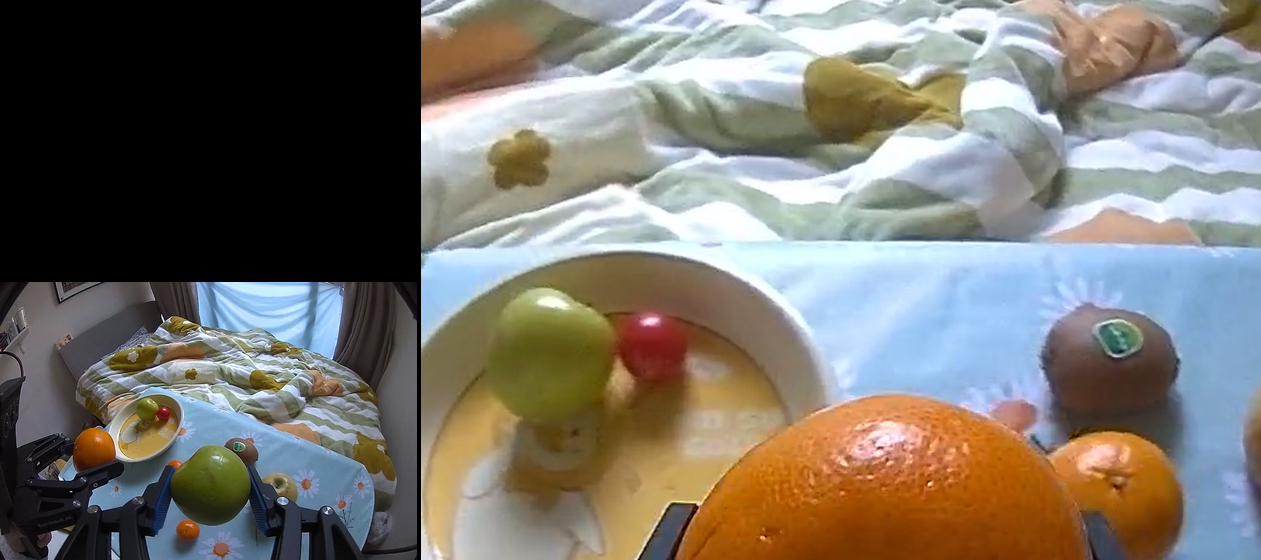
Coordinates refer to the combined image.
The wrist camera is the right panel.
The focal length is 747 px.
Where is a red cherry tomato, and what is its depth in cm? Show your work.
Pixel: (652, 345)
Endpoints: (650, 310), (655, 384)
Apparent size = √((655 − 650)² + (384 − 310)²) = 74 px
Real size ≈ 3.1 cm
Depth = focal length × real size / apparent size = 747 × 3.1 / 74 = 31.3 cm
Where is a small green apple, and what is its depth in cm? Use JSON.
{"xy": [553, 355], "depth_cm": 27.0}
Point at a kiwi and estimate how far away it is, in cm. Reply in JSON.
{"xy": [1108, 355], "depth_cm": 30.5}
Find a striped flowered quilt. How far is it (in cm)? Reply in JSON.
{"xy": [713, 113], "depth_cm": 72.0}
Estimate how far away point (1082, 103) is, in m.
0.85
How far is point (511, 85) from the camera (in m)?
0.74
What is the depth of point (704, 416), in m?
0.31
